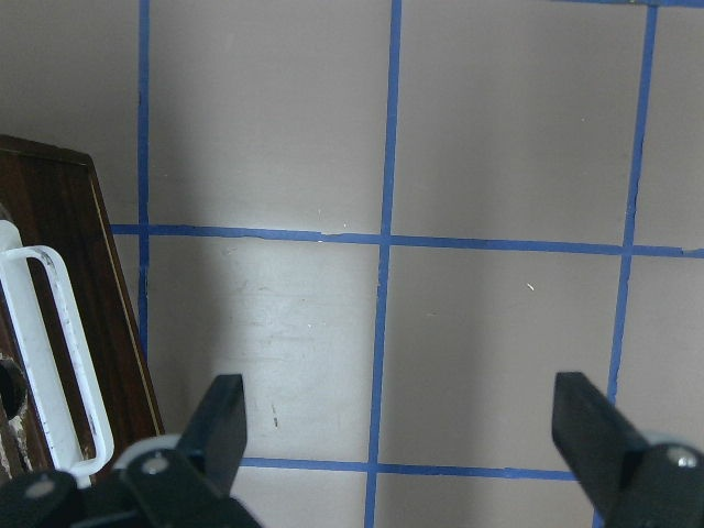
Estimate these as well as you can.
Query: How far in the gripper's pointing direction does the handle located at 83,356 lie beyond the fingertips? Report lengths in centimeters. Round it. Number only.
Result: 18
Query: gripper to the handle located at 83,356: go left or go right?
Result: left
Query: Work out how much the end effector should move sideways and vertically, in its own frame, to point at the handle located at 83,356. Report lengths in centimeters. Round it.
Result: left by 20 / down by 6
